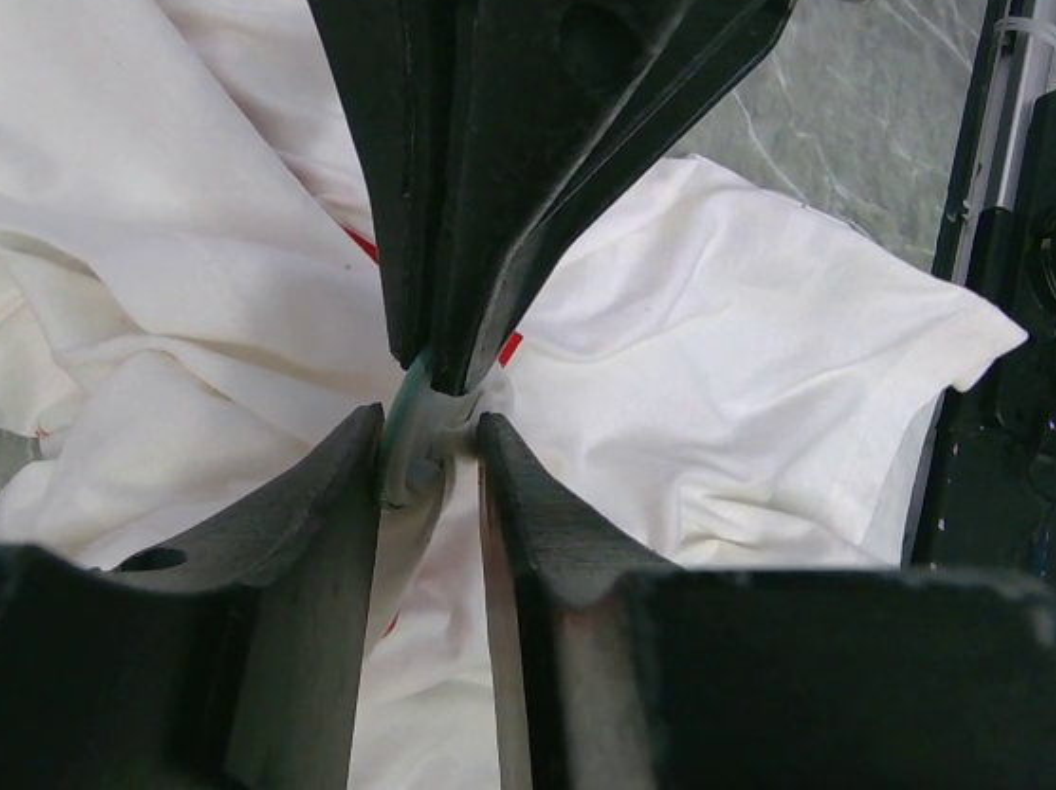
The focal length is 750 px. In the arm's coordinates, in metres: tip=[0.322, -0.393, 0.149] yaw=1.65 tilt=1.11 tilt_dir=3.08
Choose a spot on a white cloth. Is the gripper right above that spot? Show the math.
White cloth: pixel (103, 269)
Where the gripper would land: (430, 428)
Error right in the picture ≈ -0.076 m
Error up in the picture ≈ 0.044 m
Picture right, in the arm's axes = (cos(yaw), sin(yaw)) = (cos(1.65), sin(1.65)) = (-0.079, 0.997)
Picture up, in the arm's axes = (-sin(yaw), cos(yaw)) = (-0.997, -0.079)
Move = error right · picture right + error up · picture up = -0.076 · (-0.079, 0.997) + 0.044 · (-0.997, -0.079) = (-0.038, -0.079) m
Target = tip + move = (0.322, -0.393) + (-0.038, -0.079) = (0.284, -0.472) m
Length of the move = √((-0.038)² + (-0.079)²) = 0.088 m
Lined up (within 0.02 m)? 0.088 ≥ 0.02, so no
